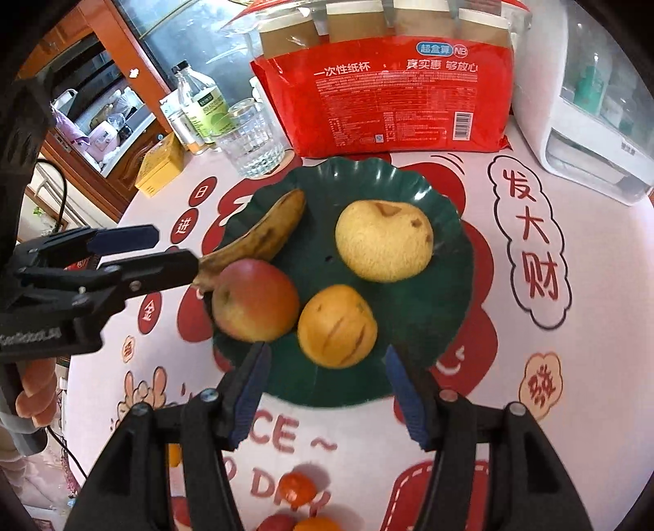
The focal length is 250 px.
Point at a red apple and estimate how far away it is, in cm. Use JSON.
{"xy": [255, 303], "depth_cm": 16.3}
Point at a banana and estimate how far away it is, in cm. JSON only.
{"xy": [264, 240], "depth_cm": 21.5}
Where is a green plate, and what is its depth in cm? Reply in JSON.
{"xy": [419, 312], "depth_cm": 17.7}
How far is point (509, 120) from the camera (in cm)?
25.6
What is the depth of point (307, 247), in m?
0.23
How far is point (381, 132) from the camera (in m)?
0.24
